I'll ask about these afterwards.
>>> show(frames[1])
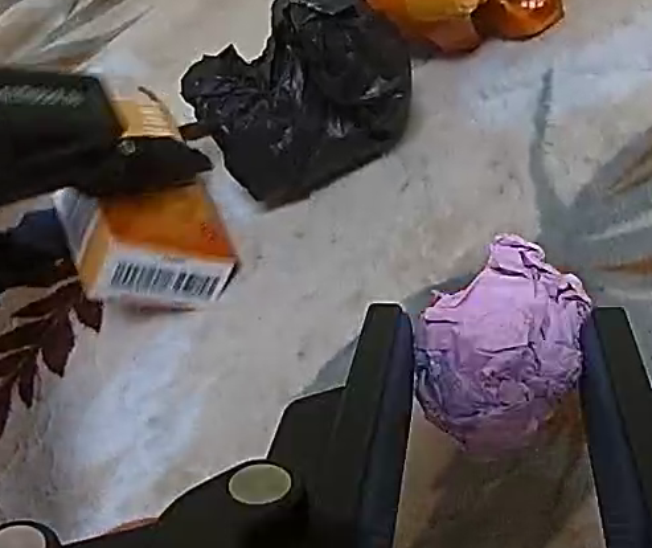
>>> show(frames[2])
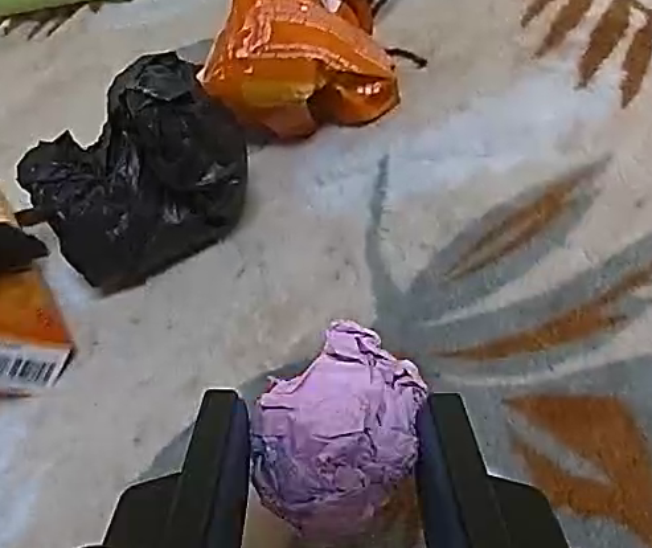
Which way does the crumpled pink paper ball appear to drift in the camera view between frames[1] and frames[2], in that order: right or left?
left
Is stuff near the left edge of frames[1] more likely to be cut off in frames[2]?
yes
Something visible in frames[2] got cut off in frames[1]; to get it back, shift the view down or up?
up
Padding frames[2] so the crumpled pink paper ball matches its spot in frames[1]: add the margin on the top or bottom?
bottom
